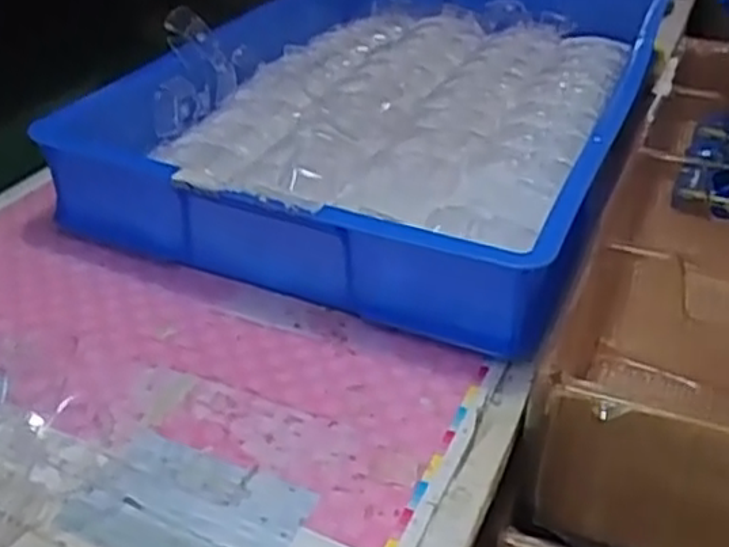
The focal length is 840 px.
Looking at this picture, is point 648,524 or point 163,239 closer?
point 648,524

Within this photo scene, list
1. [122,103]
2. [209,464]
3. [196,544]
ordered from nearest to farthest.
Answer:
[196,544]
[209,464]
[122,103]

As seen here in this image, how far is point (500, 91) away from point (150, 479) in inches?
17.92

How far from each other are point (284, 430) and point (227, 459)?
3.4cm

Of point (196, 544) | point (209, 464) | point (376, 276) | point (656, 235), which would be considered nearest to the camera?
point (196, 544)

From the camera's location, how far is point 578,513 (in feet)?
1.52

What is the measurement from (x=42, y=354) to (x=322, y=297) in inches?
6.67

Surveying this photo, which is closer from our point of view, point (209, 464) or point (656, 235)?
point (209, 464)

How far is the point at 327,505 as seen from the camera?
41.2 centimetres

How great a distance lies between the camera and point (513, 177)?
0.62 meters

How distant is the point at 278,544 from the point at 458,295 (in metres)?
0.17

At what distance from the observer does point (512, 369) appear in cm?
49.6

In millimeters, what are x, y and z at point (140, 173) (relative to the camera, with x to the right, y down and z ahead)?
(-141, -63, 532)

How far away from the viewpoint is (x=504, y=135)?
0.66 m

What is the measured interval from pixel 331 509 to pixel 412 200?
0.826 ft

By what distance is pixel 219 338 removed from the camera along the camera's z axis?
0.52 meters

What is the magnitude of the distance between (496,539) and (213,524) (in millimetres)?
169

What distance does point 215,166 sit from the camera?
0.62 meters

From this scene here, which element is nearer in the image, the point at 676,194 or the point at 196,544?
the point at 196,544

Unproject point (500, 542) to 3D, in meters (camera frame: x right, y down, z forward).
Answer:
(0.077, 0.153, 0.478)

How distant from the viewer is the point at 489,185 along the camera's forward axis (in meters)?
0.60

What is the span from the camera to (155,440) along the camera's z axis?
1.465ft

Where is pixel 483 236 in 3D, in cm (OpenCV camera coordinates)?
(7.9, -2.4, 55.6)
